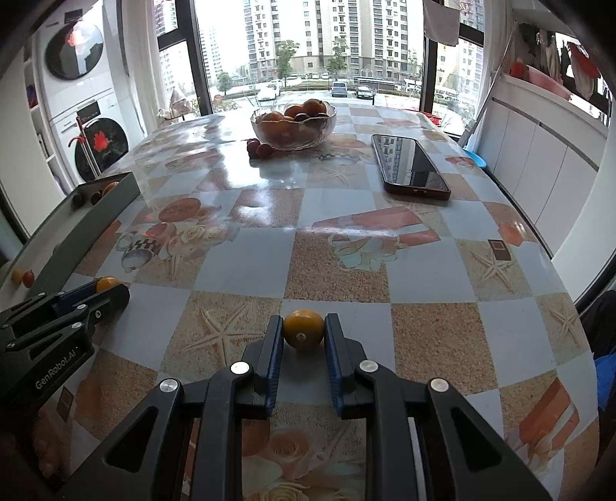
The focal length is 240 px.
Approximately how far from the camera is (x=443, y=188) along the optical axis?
0.676ft

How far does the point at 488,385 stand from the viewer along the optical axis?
9.1cm

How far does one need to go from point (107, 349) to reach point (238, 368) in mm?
130

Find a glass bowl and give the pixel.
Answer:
[294,125]

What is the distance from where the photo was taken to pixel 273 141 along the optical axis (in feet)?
0.936

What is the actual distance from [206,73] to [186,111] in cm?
41.8

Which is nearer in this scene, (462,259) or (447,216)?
(462,259)

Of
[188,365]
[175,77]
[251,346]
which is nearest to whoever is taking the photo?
[251,346]

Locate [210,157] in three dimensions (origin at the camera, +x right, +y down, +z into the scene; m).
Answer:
(-0.138, -0.162, 0.316)

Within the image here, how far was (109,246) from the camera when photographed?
19.7cm

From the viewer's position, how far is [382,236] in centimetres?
17.5

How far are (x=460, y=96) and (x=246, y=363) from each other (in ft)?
7.387

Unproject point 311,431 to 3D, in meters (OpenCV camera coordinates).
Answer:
(0.005, 0.079, 0.092)

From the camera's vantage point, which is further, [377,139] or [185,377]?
[377,139]

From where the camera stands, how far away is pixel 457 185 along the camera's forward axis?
225mm

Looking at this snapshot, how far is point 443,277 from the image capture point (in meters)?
0.146

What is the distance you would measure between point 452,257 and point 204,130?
0.533 m

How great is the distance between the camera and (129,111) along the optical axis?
1179mm

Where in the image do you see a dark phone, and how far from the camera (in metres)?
(410, 165), 0.241 metres
